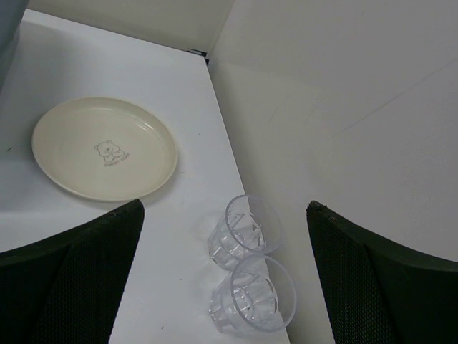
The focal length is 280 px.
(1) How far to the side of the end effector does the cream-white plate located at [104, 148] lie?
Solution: 19.9 centimeters left.
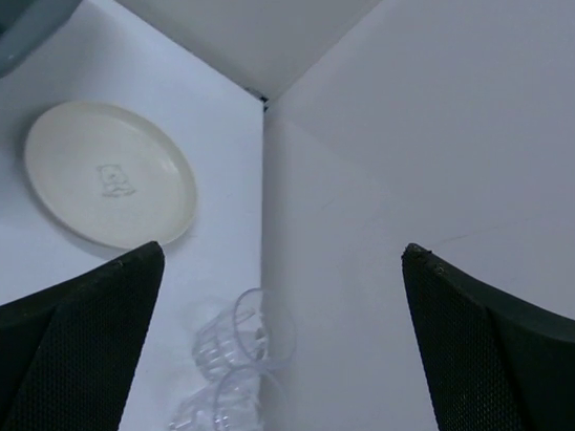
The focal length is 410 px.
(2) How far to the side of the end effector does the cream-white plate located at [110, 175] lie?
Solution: 21.7 centimeters left.
